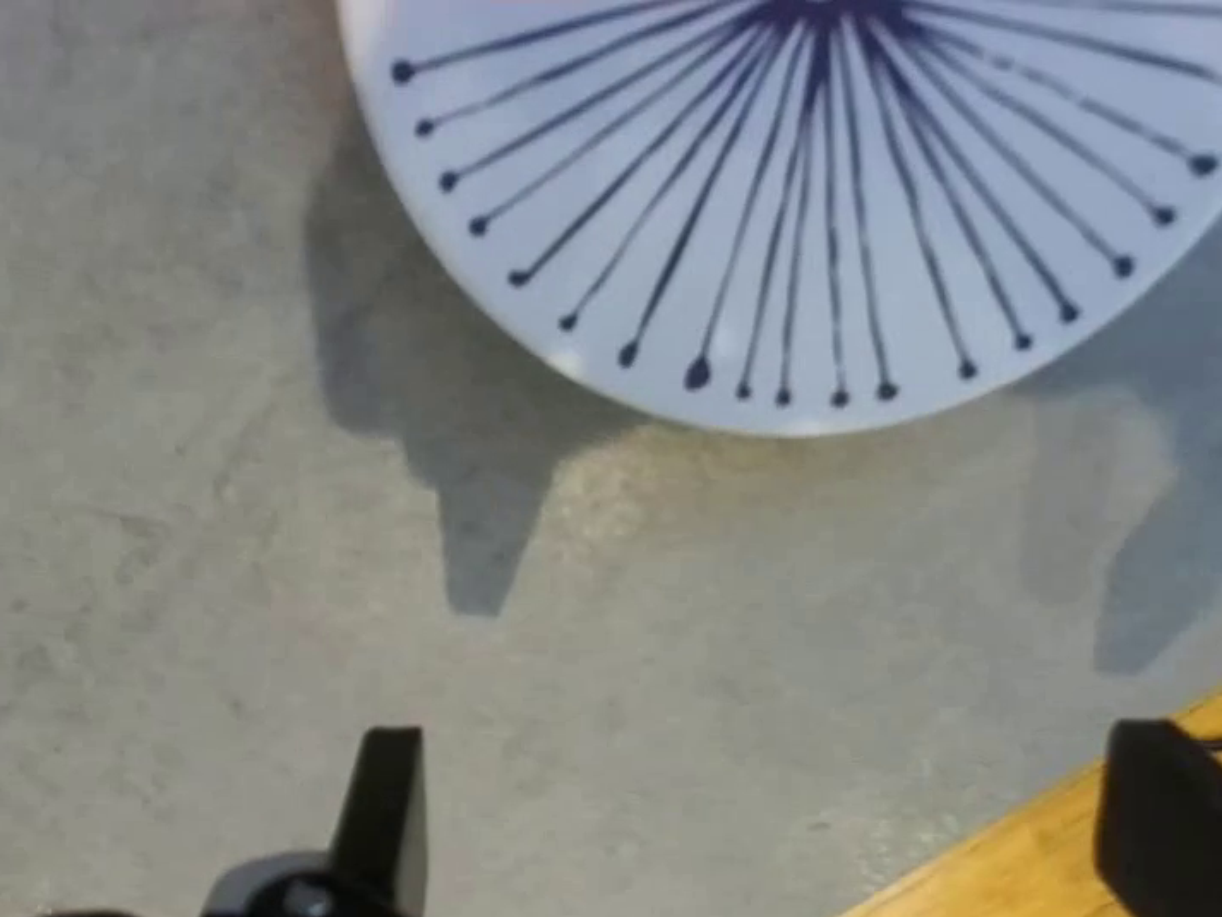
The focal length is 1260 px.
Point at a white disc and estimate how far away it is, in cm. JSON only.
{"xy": [796, 208], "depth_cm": 14.6}
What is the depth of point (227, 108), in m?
0.151
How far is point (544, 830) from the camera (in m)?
0.203
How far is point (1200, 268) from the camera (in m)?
0.148
